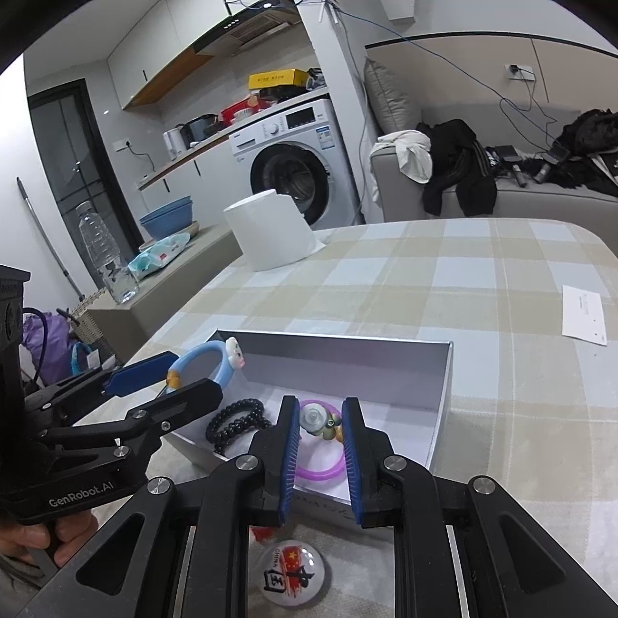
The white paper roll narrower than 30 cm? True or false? True
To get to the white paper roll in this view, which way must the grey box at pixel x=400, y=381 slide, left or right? left
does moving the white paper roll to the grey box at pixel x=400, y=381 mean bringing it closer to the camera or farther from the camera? closer
